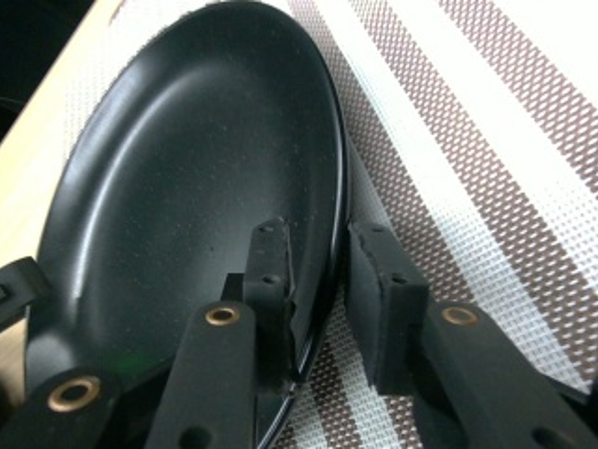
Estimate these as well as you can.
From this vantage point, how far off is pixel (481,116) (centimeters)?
About 11.6 centimeters.
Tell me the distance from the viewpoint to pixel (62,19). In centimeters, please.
About 144.6 centimeters.
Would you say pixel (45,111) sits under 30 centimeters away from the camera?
No.
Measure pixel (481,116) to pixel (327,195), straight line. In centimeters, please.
About 5.1 centimeters.
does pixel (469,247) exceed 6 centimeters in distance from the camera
Yes.
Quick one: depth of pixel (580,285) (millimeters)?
About 93 millimeters.
